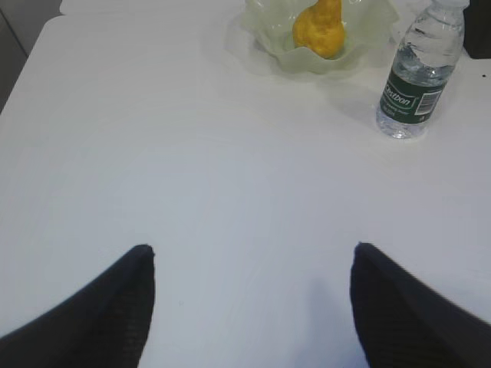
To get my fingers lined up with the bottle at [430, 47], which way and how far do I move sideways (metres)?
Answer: 0.169 metres right
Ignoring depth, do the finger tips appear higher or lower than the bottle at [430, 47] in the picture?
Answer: lower
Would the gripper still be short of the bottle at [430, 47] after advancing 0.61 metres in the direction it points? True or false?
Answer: false
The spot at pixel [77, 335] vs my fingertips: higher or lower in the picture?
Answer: lower
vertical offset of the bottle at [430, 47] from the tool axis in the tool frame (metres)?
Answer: 0.053 metres up
